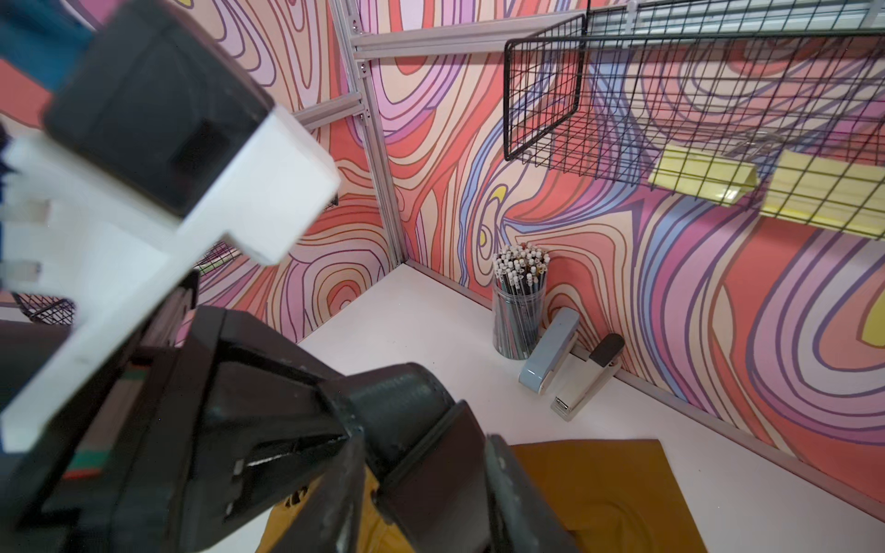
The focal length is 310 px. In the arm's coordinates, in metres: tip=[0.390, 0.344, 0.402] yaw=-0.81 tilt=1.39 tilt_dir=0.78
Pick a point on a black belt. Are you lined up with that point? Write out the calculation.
Black belt: at (407, 397)
Where the gripper would land if lowered vertically: below the picture
Error right in the picture ≈ -0.008 m
Error up in the picture ≈ 0.022 m
Picture right, in the arm's axes = (cos(yaw), sin(yaw)) = (cos(-0.81), sin(-0.81)) = (0.689, -0.724)
Picture up, in the arm's axes = (-sin(yaw), cos(yaw)) = (0.724, 0.689)
Move = error right · picture right + error up · picture up = -0.008 · (0.689, -0.724) + 0.022 · (0.724, 0.689) = (0.010, 0.021) m
New position = tip + move = (0.390, 0.344) + (0.010, 0.021) = (0.400, 0.365) m
Length of the move = √(0.010² + 0.021²) = 0.023 m
Lined up (within 0.02 m)? 0.023 ≥ 0.02, so no
